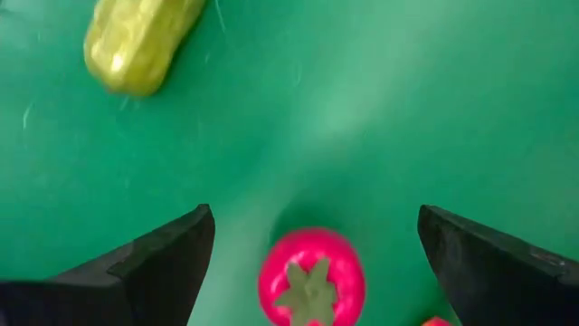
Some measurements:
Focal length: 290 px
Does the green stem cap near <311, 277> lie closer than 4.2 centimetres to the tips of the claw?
No

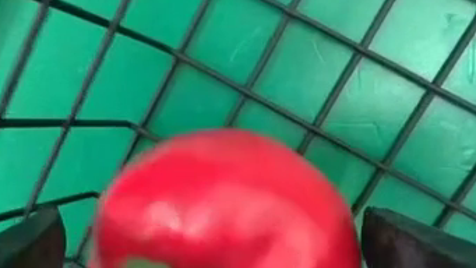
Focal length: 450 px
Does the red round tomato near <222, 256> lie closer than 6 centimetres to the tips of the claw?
Yes

